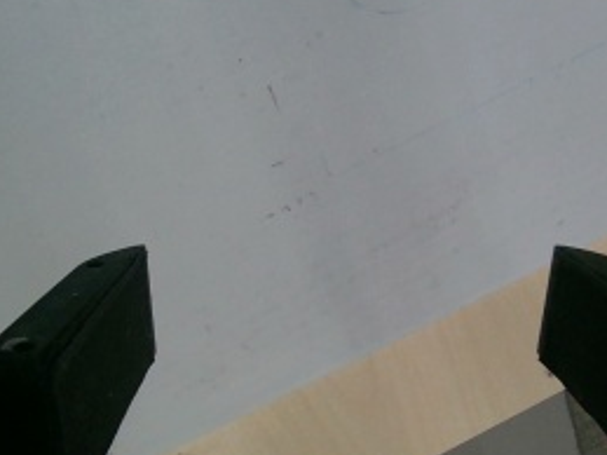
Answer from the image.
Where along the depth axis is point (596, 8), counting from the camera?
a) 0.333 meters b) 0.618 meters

a)

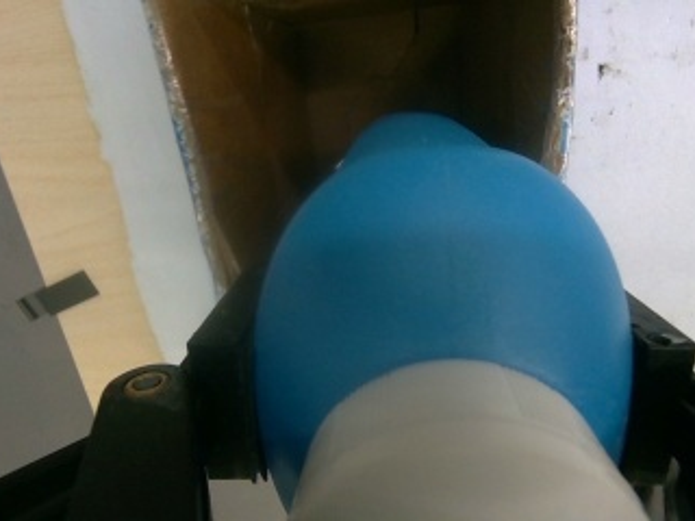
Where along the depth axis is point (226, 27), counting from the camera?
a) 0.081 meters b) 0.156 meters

b)

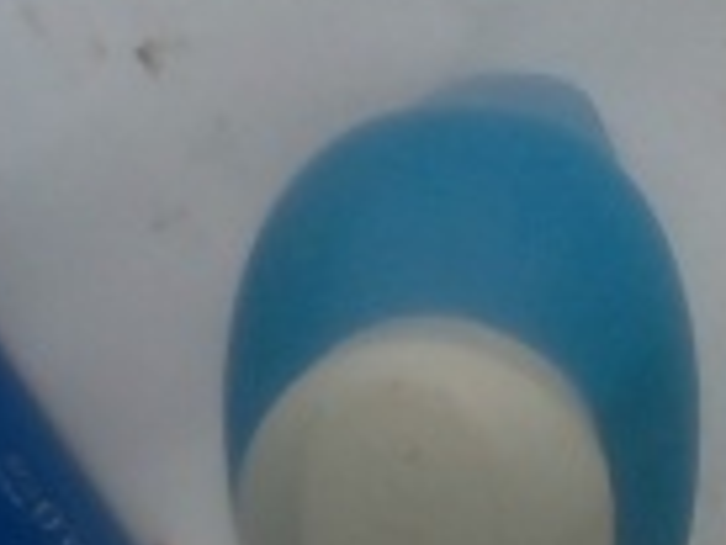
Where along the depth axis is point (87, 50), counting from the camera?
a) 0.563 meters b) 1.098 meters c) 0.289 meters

c)

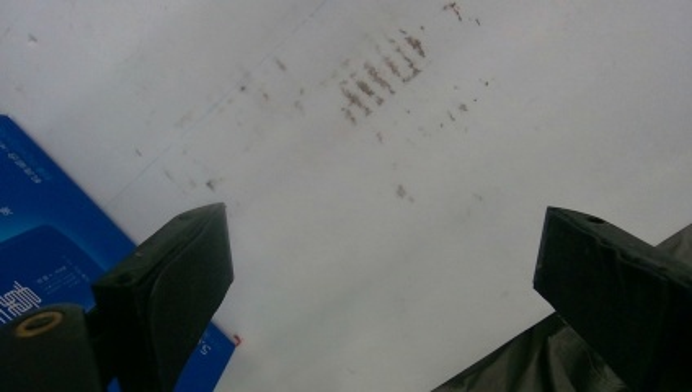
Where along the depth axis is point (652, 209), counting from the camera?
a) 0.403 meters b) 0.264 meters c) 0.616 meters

b)

